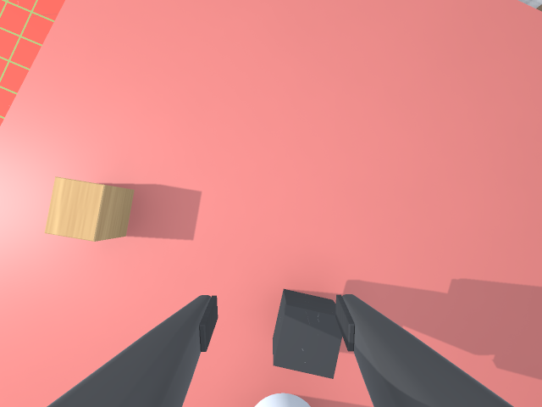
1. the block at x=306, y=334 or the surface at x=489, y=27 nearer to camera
the block at x=306, y=334
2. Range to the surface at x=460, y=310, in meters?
0.200 m
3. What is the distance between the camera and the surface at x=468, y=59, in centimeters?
20.6 cm
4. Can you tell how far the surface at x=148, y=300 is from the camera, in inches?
7.8 in
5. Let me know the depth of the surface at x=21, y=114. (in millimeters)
202 mm
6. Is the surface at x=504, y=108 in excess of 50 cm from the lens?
no
